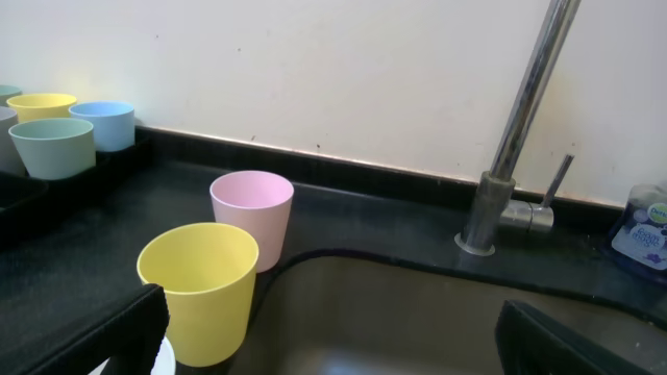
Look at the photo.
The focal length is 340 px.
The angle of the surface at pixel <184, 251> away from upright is 12 degrees.
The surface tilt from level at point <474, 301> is 71 degrees.
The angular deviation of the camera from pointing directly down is 63 degrees.
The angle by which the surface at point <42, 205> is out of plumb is 0 degrees.
